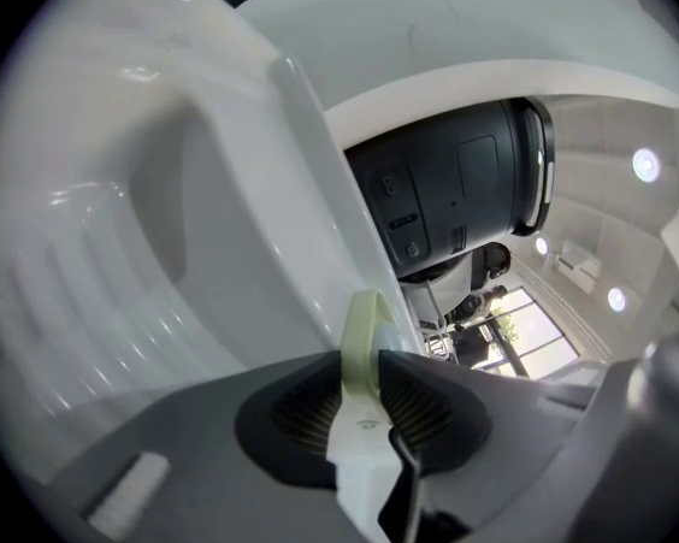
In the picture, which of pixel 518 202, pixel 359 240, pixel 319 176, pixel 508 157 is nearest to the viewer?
pixel 319 176

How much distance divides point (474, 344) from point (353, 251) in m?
2.83

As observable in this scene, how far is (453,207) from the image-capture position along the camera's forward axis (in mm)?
438

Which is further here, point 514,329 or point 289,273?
point 514,329

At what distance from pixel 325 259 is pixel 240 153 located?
0.255 ft

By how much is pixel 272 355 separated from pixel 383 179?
1.463ft

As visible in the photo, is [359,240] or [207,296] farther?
[359,240]

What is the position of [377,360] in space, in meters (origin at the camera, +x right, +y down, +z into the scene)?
(0.022, 0.053, 0.100)

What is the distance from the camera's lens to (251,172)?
0.252 feet

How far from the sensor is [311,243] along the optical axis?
110 mm

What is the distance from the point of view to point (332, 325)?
11.2 centimetres

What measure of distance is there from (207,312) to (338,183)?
0.419 ft

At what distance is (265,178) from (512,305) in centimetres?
685.5

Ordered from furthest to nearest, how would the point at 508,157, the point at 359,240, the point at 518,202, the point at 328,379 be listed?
1. the point at 518,202
2. the point at 508,157
3. the point at 359,240
4. the point at 328,379

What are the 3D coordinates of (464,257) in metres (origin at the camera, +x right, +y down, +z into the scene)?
(0.689, -0.078, 0.870)

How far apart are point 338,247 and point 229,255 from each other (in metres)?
0.08

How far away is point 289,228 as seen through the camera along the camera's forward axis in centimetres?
9.5

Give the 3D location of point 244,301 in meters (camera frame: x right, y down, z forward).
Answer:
(-0.048, 0.015, 0.088)

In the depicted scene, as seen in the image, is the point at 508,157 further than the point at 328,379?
Yes

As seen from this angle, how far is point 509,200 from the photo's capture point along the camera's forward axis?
0.40 m

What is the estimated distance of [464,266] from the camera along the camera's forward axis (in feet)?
2.98

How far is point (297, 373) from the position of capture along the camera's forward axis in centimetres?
7.4

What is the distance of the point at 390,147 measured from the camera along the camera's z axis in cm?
36.9
